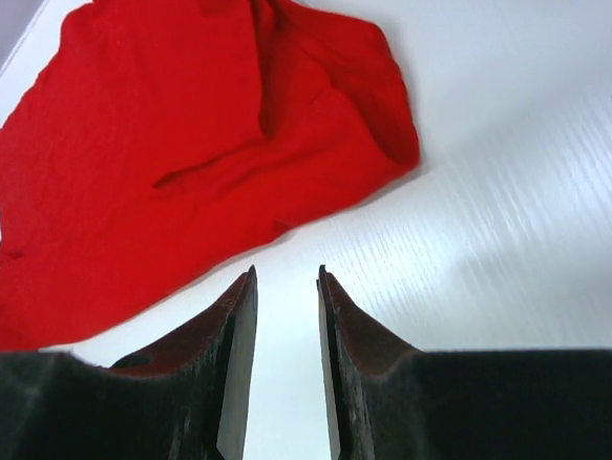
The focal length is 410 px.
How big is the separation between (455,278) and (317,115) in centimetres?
12.5

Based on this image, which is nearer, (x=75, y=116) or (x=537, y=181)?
(x=537, y=181)

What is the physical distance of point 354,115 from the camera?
0.242 m

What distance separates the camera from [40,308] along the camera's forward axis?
1.614ft

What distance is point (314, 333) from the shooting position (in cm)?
27.8

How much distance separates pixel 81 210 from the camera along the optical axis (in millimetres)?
461

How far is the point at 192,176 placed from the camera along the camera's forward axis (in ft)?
1.130

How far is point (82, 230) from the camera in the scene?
0.456m

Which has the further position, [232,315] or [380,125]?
[380,125]

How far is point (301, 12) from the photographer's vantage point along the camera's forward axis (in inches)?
10.49

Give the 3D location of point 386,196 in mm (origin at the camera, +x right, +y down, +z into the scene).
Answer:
(49, -20, 252)

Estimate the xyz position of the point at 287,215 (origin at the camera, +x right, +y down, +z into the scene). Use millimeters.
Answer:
(-13, -10, 278)

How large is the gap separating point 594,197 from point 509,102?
0.208 ft

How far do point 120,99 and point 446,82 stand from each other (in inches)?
13.25

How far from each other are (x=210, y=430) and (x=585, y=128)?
0.211 meters

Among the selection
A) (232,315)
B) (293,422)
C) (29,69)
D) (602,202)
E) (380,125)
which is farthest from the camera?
(29,69)

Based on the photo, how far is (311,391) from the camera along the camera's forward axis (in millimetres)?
279

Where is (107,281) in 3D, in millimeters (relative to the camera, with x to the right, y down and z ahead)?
(-204, 53, 420)

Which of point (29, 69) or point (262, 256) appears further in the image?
point (29, 69)

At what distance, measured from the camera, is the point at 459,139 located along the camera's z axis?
22.9cm

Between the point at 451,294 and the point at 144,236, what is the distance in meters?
0.283

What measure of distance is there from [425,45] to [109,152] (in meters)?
0.337

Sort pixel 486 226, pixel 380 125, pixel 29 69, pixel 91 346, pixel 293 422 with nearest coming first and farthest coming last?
1. pixel 486 226
2. pixel 380 125
3. pixel 293 422
4. pixel 91 346
5. pixel 29 69
